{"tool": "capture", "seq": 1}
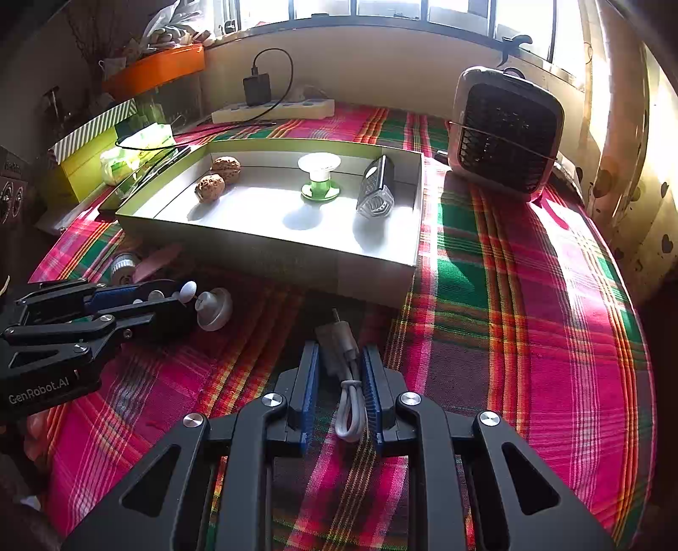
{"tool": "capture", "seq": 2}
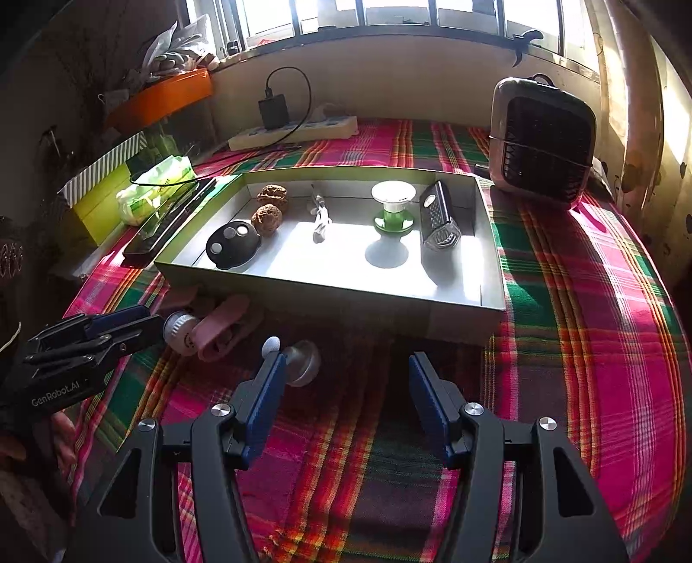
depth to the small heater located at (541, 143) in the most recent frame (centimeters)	17.3
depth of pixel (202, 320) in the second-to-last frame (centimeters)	12.5
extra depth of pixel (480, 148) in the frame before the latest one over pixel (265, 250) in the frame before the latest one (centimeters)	6.8
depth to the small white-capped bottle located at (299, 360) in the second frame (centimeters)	12.7
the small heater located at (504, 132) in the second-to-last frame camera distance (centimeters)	17.8
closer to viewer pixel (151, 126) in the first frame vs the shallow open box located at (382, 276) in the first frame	shallow open box located at (382, 276) in the first frame
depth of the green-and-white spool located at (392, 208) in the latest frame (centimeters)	19.8
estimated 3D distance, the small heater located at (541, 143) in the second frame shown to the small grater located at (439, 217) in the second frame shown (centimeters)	14.9
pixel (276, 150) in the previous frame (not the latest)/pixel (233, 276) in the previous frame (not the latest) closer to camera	pixel (233, 276) in the previous frame (not the latest)
